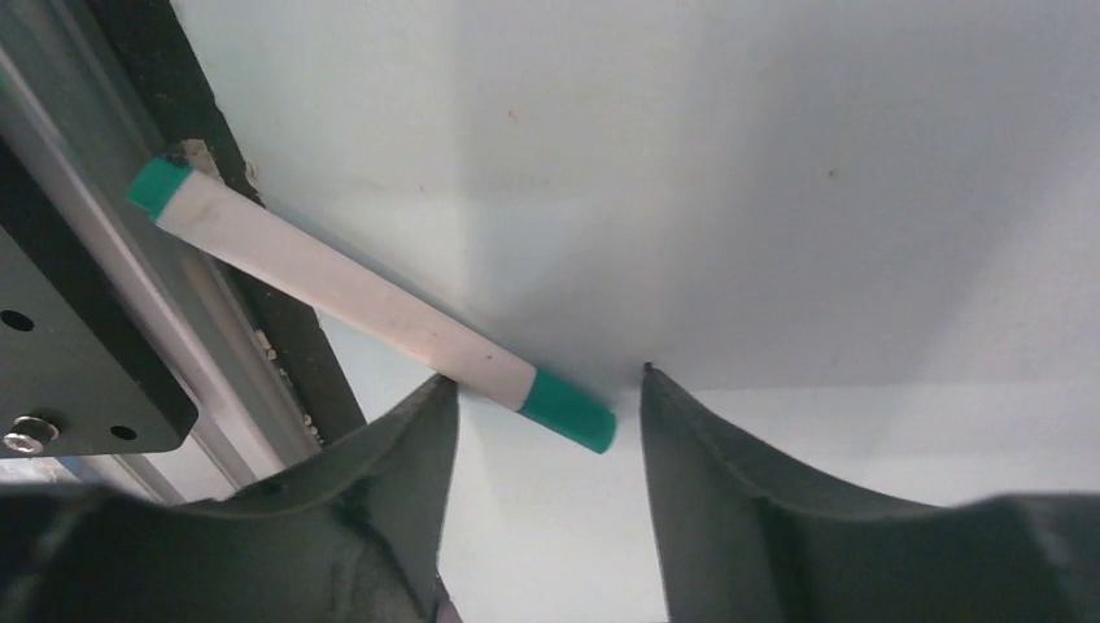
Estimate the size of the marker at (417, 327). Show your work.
Actual size ~ 12.7 cm
Edge pixels: (137, 176), (614, 433)
Size in pixels = sqrt((614 - 137)**2 + (433 - 176)**2) = 542 px
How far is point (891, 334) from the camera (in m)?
0.14
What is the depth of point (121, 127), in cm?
10.6
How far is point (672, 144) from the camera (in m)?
0.11
